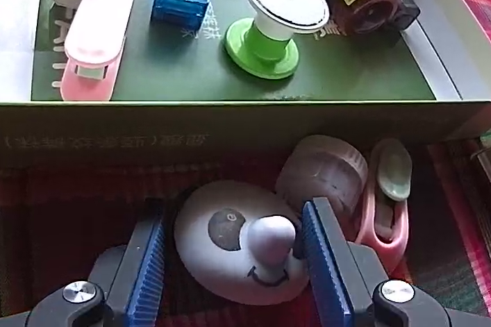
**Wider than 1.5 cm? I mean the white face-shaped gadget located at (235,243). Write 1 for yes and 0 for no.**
1

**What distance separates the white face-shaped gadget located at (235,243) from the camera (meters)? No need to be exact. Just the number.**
0.12

